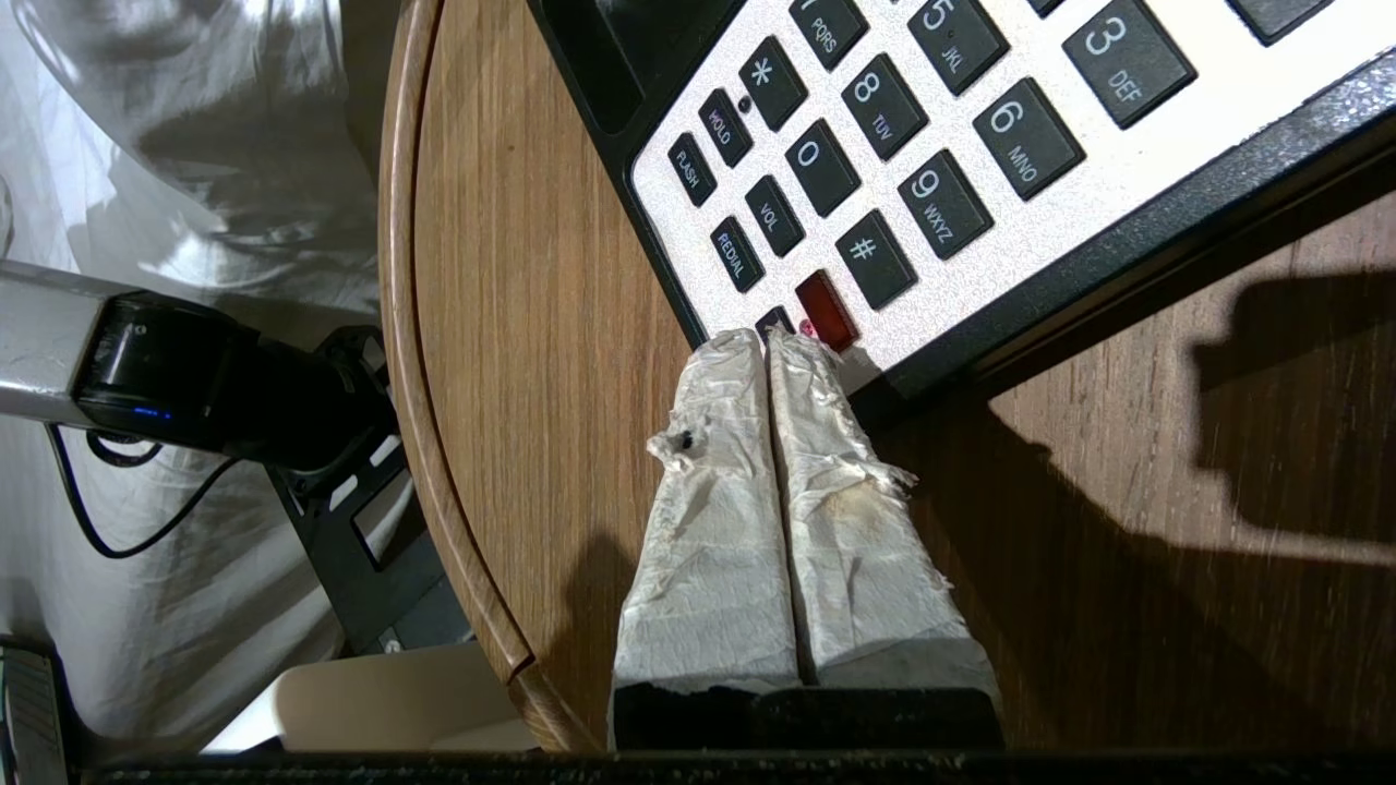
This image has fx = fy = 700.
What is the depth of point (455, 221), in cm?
27.1
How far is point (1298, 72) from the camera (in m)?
0.080
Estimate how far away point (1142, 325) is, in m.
0.130
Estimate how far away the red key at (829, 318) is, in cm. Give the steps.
Physical size: about 1.5 cm
Endpoints: (807, 278), (845, 347)
Size in pixels = sqrt((845 - 807)^2 + (347 - 278)^2) = 79 px
Distance from the camera = focal length * physical size / size in pixels = 700 * 1.5 / 79 = 13.3 cm
